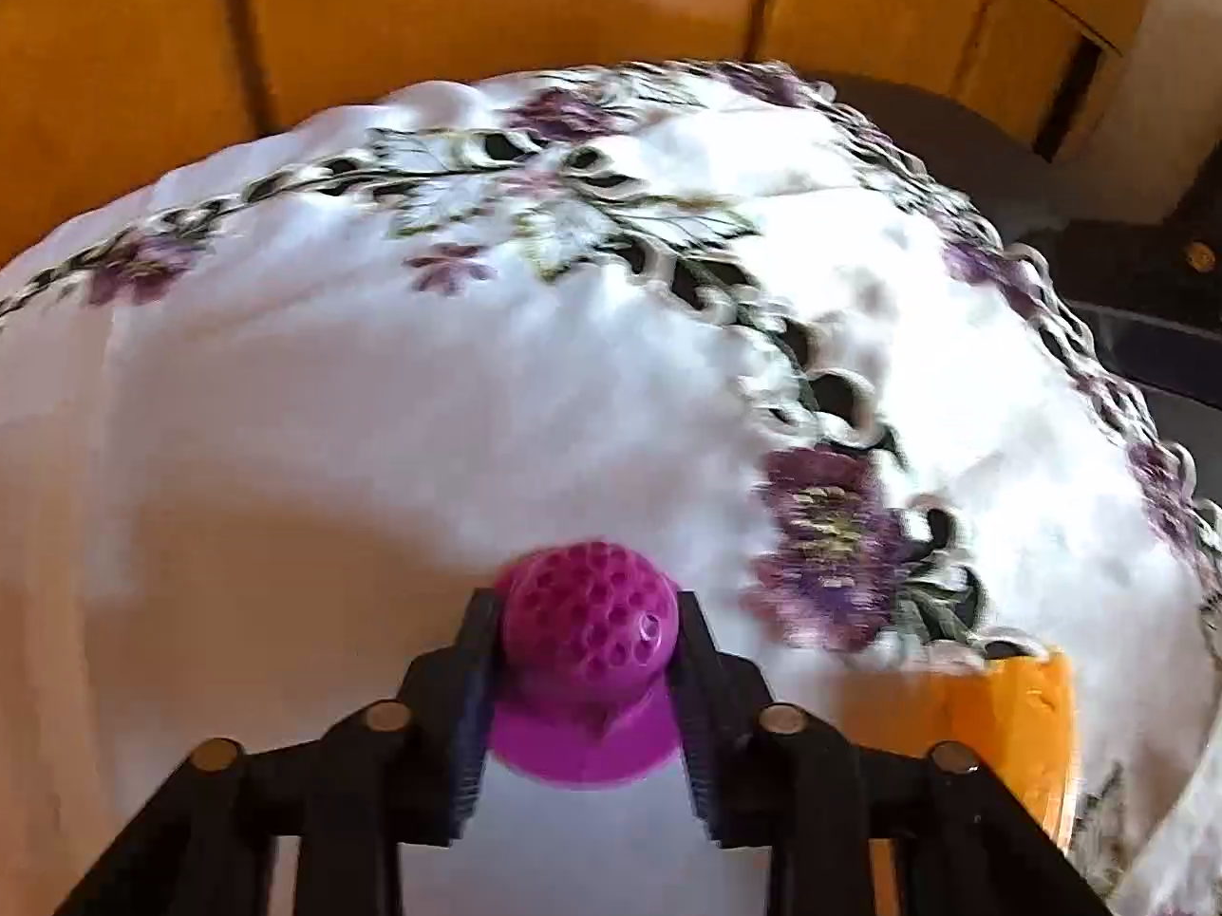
Which one is deeper in the image, the purple holed knob at (x=588, y=614) or the white embroidered cloth at (x=224, y=477)? The more distant is the white embroidered cloth.
Tell me if the purple holed knob at (x=588, y=614) is wider than 0.012 metres. Answer yes or no. yes
